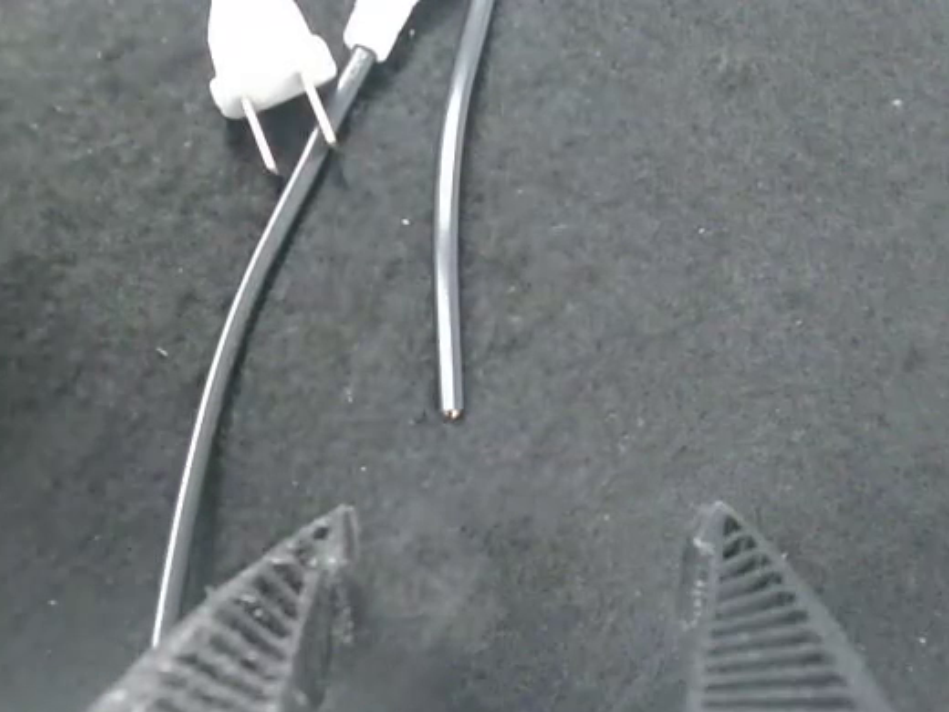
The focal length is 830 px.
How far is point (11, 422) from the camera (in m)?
0.15
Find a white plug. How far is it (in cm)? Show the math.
Location: (269, 59)
Opposite edges: (210, 86), (318, 86)
Apparent size = 318 - 210 = 108 px
Real size: about 2.0 cm
Distance = focal length * real size / apparent size = 830 * 2.0 / 108 = 15.4 cm
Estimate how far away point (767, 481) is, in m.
0.17
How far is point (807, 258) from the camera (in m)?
0.18
